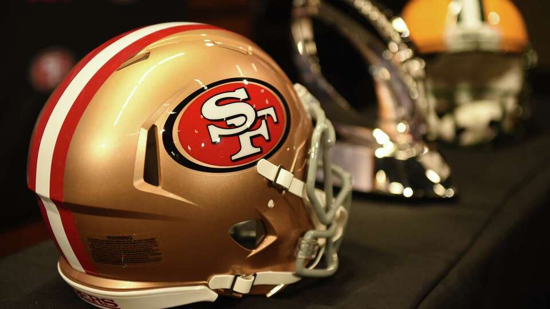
What does the helmet warning label measure lengthwise?

73 millimeters

Give me the longest visible dimension of the helmet vent slot near (152, 158).

59 millimeters

